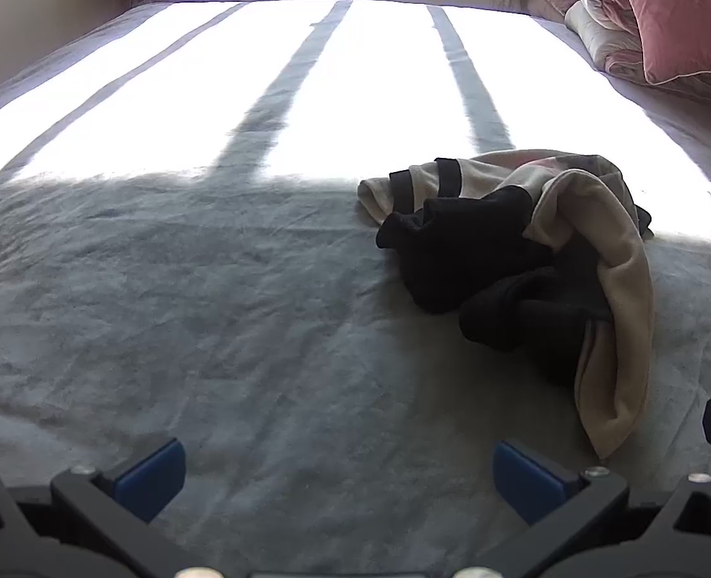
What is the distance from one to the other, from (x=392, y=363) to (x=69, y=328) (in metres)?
0.235

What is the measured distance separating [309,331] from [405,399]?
3.12 inches

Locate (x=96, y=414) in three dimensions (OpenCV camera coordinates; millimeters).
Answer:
(-159, 75, 256)

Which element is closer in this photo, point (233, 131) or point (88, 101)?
point (233, 131)

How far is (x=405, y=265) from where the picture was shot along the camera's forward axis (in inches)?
13.18

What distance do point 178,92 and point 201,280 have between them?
18.93 inches

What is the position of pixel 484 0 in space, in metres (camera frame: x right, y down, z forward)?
(0.681, -1.525, 2.124)

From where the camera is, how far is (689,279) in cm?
36.1

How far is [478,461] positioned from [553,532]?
0.186 m

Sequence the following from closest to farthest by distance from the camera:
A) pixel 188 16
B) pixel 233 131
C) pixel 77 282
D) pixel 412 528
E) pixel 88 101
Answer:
pixel 412 528
pixel 77 282
pixel 233 131
pixel 88 101
pixel 188 16

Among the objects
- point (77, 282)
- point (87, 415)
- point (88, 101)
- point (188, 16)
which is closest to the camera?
point (87, 415)

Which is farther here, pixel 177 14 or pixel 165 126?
pixel 177 14

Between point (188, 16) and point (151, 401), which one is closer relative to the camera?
point (151, 401)

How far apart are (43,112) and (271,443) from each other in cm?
78.5

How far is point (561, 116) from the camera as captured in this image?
2.091ft

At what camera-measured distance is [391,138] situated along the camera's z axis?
21.11 inches

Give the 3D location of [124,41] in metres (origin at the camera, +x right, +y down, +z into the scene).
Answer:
(-0.614, -0.688, 1.064)

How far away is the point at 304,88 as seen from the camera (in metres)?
0.668

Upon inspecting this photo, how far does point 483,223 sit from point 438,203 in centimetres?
3.4

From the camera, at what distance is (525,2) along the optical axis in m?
1.946

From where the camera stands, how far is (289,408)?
266 mm

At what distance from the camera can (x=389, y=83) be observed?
694mm

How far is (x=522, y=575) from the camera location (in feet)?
0.185
